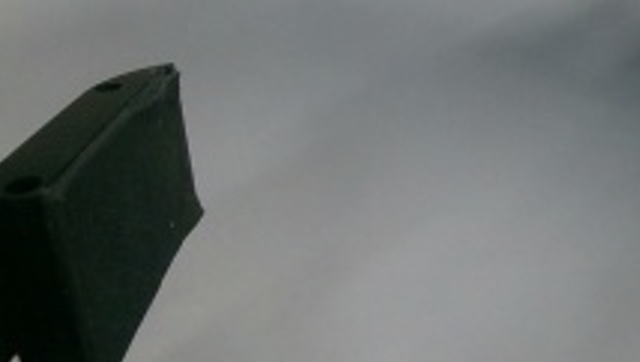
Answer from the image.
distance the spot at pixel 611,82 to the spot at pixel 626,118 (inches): 0.7
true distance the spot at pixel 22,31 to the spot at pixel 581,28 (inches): 8.1
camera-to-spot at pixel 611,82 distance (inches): 9.9
